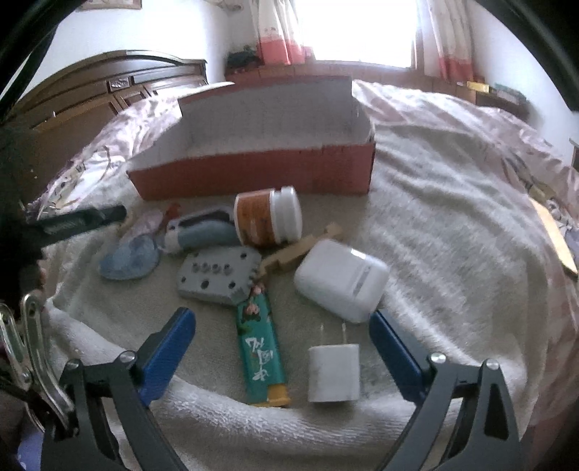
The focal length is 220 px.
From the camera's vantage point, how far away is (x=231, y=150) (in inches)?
11.35

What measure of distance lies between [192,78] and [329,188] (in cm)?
193.8

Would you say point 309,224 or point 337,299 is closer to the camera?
point 337,299

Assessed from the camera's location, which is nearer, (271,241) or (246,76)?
(271,241)

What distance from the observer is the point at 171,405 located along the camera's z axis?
0.082 metres

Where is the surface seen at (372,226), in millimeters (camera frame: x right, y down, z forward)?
(75, -17, 169)

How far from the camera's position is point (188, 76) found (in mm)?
1294

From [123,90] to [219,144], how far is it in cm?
119.0

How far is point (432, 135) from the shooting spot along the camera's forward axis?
0.257 metres

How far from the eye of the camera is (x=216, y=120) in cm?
31.3

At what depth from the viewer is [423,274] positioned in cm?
13.5

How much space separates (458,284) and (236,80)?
2.673 m

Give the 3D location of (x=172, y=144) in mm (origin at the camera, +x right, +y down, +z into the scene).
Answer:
(-168, -162, 290)

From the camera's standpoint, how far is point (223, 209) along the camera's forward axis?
18.2cm

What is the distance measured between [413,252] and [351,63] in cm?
242.7

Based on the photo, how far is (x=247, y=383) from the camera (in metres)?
0.103

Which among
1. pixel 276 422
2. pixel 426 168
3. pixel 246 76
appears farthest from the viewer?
pixel 246 76

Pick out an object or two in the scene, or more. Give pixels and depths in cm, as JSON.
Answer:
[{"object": "open red cardboard box", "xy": [253, 177], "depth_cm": 20.0}, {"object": "green lighter", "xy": [259, 347], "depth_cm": 11.4}, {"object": "white lid", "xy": [290, 215], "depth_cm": 14.5}, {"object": "white case", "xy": [339, 279], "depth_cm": 12.4}, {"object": "white plug charger", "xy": [333, 373], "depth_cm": 8.8}, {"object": "wooden strip", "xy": [300, 250], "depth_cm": 15.3}]
